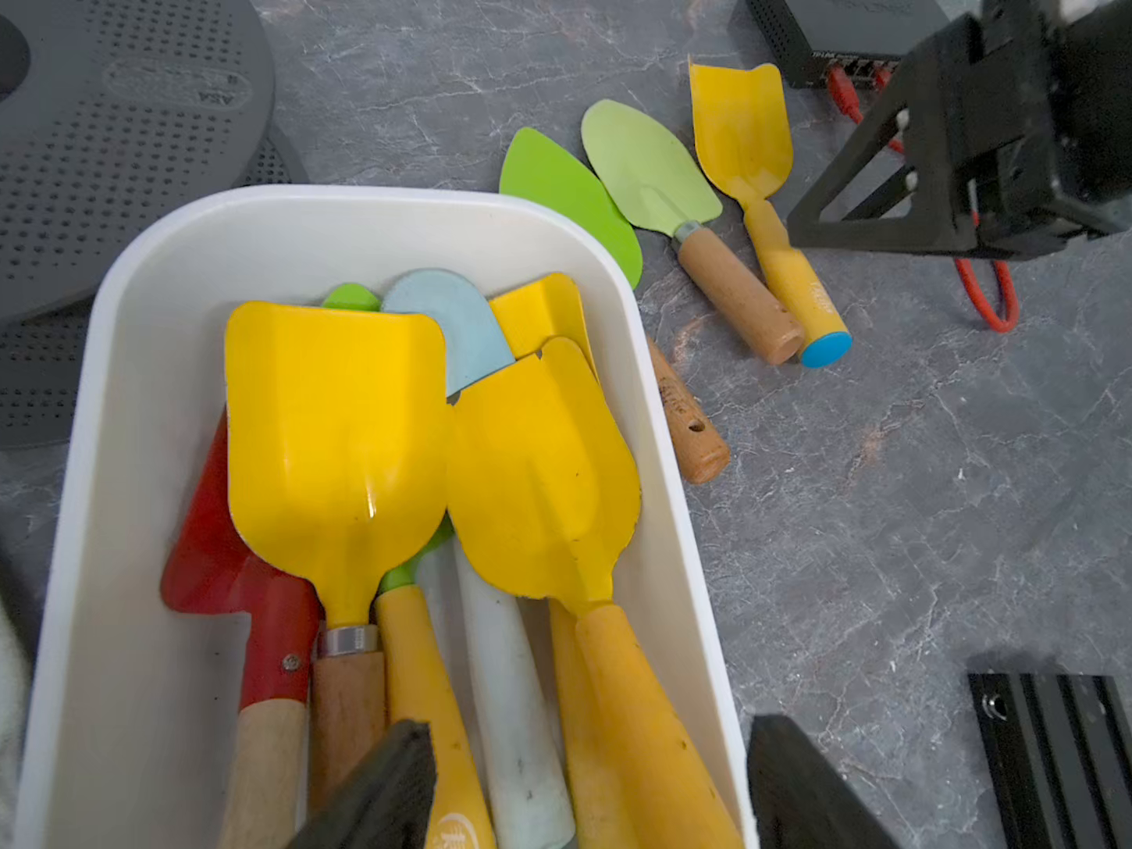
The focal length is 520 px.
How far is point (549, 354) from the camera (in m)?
0.206
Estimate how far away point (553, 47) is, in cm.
33.7
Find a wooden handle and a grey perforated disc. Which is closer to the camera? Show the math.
Wooden handle: pixel (729, 284), depth ≈ 26.5 cm
Grey perforated disc: pixel (26, 125), depth ≈ 16.2 cm
Depths: 16.2 < 26.5
Closer to the camera: grey perforated disc
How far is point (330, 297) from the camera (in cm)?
19.3
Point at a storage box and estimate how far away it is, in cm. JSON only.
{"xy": [141, 668], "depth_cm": 14.1}
